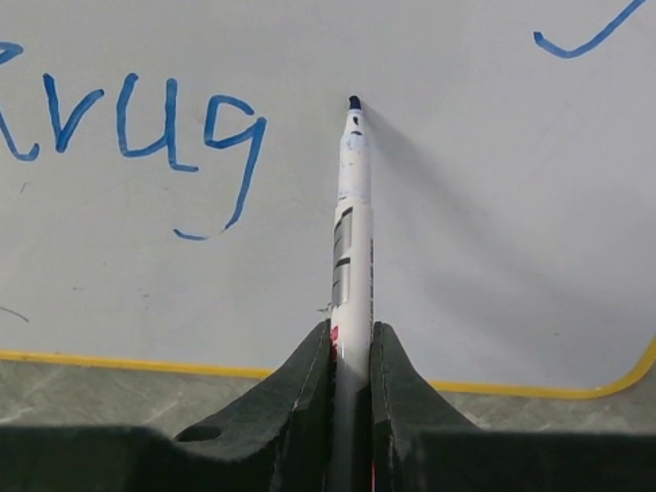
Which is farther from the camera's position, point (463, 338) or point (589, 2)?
point (463, 338)

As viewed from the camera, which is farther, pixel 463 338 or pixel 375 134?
pixel 463 338

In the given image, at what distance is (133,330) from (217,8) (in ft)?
0.473

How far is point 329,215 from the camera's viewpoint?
0.177 metres

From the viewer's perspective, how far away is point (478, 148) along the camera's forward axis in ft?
0.503

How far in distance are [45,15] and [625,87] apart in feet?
0.502

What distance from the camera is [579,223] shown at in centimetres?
16.6

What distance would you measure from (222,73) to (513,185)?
91 millimetres

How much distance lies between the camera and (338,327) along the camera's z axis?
0.119 meters

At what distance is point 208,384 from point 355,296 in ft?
0.613

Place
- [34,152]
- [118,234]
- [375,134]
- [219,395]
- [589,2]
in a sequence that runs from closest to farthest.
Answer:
[589,2], [375,134], [34,152], [118,234], [219,395]

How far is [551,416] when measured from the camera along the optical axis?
9.32 inches

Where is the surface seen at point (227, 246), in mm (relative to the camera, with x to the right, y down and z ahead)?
(-35, 0, 193)

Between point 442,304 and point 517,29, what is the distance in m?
0.103

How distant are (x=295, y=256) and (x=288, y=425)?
0.368 feet

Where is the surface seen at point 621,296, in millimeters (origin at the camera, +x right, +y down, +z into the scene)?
(108, 19, 185)

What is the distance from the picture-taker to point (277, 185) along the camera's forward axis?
172 mm

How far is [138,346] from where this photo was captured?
238 millimetres

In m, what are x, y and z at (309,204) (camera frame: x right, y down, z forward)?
(-0.006, -0.013, 0.175)

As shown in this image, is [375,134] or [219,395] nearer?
[375,134]

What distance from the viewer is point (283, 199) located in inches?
6.90

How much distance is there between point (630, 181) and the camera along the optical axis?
0.154 meters

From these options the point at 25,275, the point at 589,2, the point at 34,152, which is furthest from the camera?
the point at 25,275
